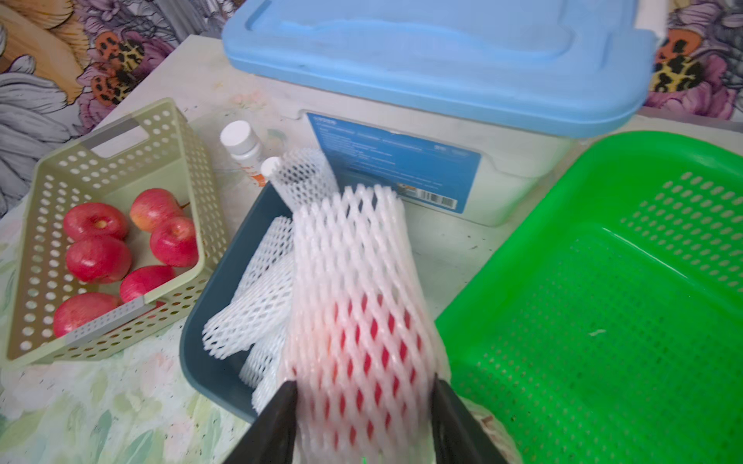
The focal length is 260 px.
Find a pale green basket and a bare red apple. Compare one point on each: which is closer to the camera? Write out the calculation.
Pale green basket: at (166, 161), depth ≈ 44.2 cm
Bare red apple: at (174, 247), depth ≈ 31.4 cm
Comparison: 31.4 < 44.2
Closer: bare red apple
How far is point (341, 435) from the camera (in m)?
0.08
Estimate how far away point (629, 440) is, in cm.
21.8
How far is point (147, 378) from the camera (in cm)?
30.8
